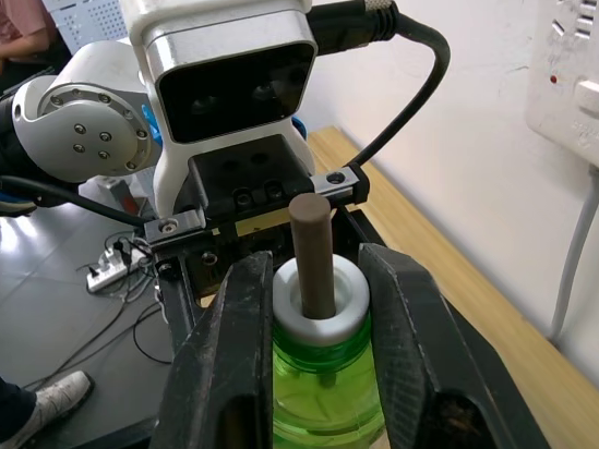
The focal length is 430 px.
Relative to the camera, point (455,295) sits at a depth of 372 millimetres.
Point (343,32) lies at a distance from point (516,167) of about 219 millimetres.
Depth-wise, of point (162,168) and point (414,207), the nearer is point (162,168).
